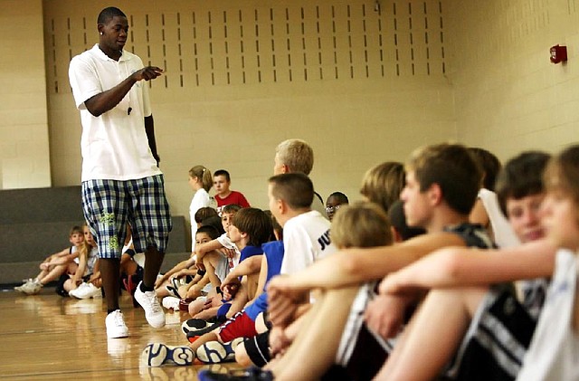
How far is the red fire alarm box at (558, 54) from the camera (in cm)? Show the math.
Edge pixels: (557, 44), (557, 63)
True size across the line of sight ≈ 16.1 cm
Size in pixels = 63 − 44 = 19 px
Focal length ≈ 1530 px
Depth = focal length × true size / size in pixels = 1530 × 16.1 / 19 = 1296.5 cm
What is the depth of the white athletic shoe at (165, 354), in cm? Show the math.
Edge pixels: (141, 354), (195, 354)
True size across the line of sight ≈ 21.4 cm
Size in pixels = 195 − 141 = 54 px
Depth = focal length × true size / size in pixels = 1530 × 21.4 / 54 = 606.3 cm
